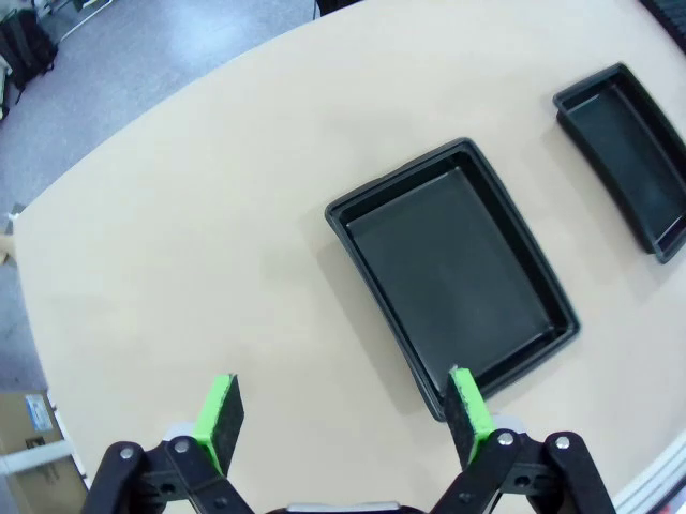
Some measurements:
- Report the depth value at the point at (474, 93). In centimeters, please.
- About 33.8 centimeters.
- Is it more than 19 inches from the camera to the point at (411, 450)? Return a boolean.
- False
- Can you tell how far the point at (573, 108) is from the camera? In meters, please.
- About 0.325 meters.
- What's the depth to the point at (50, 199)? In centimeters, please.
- About 35.7 centimeters.
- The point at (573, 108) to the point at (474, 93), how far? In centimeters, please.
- About 11.0 centimeters.
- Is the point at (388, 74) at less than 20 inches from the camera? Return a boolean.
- True
